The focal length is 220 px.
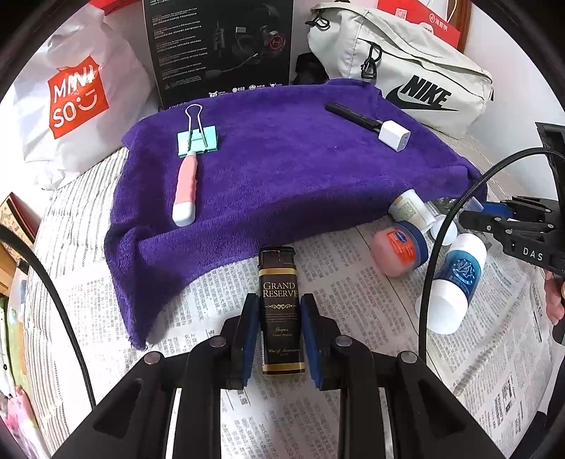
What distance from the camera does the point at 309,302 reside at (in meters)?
0.108

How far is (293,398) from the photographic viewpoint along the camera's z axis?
9.7 centimetres

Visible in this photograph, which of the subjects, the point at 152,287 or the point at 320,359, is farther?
the point at 152,287

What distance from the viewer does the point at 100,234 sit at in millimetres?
152

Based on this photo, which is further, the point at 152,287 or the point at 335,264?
the point at 335,264

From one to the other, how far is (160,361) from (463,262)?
17.2 centimetres

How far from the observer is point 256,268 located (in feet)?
0.452

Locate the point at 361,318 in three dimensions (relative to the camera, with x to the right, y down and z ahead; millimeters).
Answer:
(50, 45, 121)

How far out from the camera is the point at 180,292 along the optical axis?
0.128m

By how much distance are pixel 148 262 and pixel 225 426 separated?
0.101 m

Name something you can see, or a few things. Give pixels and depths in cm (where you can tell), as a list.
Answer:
- black box [222, 49]
- newspaper [353, 282]: 13.4 cm
- Miniso bag [78, 102]
- white charger [394, 136]: 19.6 cm
- black stick [351, 114]: 23.4 cm
- dark lighter [281, 311]: 11.4 cm

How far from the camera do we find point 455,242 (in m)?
0.126

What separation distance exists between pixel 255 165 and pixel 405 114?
21.9cm

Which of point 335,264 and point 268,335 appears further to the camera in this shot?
point 335,264

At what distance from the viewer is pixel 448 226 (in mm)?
132

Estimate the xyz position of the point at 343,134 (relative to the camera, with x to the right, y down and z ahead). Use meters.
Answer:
(0.075, -0.130, 0.221)

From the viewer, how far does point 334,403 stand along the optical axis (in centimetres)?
9.4
